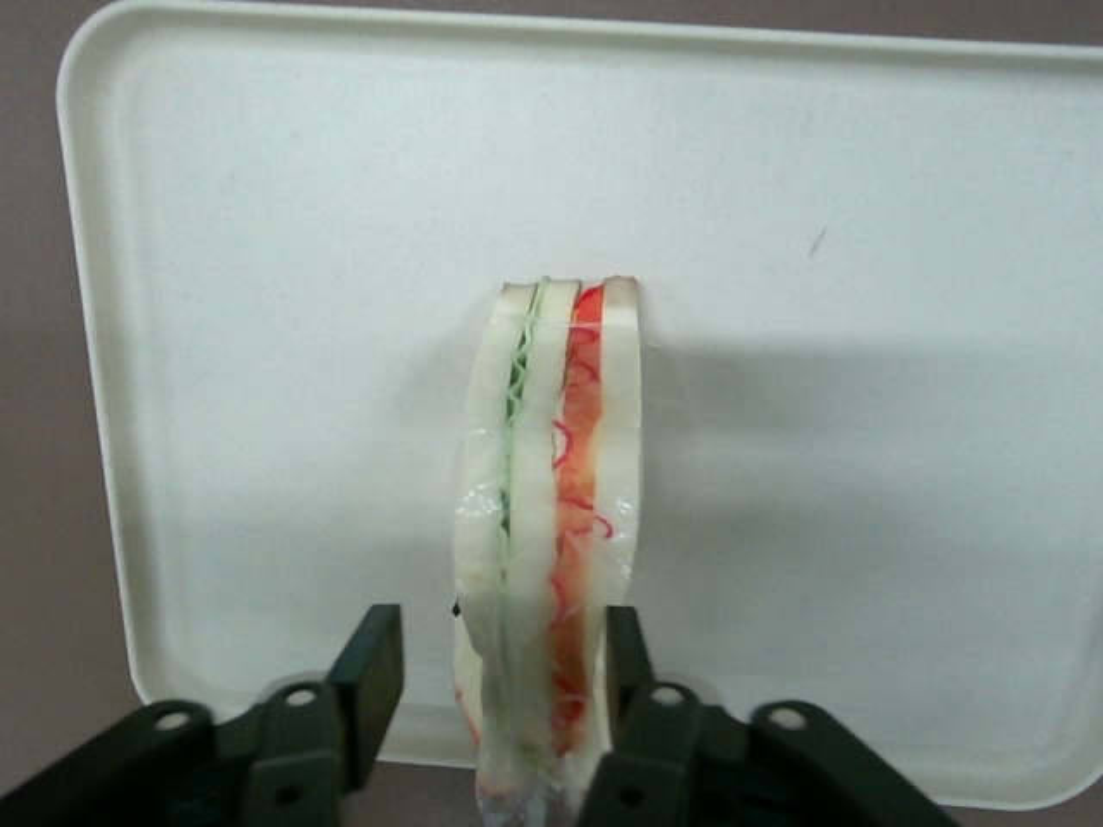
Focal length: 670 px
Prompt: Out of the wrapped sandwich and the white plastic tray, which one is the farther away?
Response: The white plastic tray

